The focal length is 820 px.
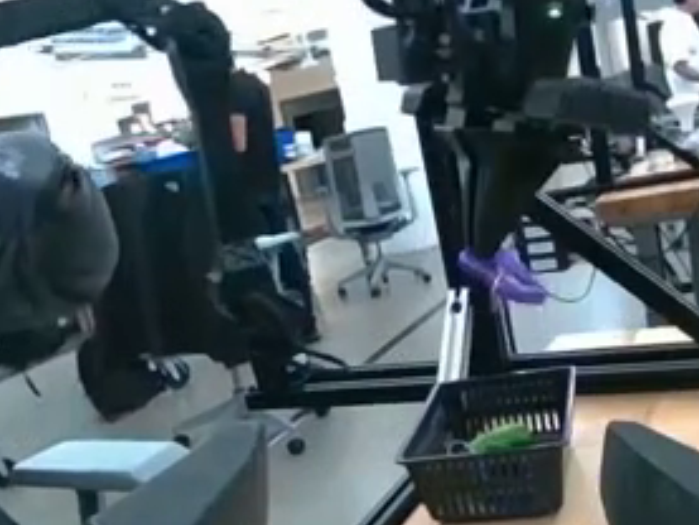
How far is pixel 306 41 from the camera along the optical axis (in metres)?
4.924

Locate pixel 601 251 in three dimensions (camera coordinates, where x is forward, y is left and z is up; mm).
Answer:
(682, -210, 9)

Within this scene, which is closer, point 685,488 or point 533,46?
point 685,488

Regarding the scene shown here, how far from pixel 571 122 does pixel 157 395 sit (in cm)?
341.9

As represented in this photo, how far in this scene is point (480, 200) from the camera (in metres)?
0.482

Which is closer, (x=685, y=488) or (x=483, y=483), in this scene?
(x=685, y=488)

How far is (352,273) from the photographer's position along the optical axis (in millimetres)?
4859

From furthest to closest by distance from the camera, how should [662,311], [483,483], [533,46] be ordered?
[662,311], [483,483], [533,46]

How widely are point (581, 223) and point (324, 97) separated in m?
4.367

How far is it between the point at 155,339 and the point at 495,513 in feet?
9.574

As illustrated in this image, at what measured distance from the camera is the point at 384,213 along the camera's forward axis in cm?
468.0

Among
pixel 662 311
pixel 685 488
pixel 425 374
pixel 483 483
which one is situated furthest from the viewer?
pixel 425 374

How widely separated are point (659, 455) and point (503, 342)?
0.669 m

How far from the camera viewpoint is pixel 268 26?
16.105ft

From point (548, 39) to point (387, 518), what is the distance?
0.329 m

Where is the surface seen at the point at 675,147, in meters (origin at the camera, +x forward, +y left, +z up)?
(2.158, -0.855, 0.300)

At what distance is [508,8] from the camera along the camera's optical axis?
0.431 m

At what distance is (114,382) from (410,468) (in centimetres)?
324.0

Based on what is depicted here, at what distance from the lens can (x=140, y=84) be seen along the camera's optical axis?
4.589 m

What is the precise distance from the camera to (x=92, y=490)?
36.02 inches

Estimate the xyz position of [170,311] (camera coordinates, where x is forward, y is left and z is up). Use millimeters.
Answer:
(3211, 694, -193)

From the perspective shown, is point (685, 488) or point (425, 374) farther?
point (425, 374)

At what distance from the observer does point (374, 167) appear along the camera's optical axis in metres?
4.643
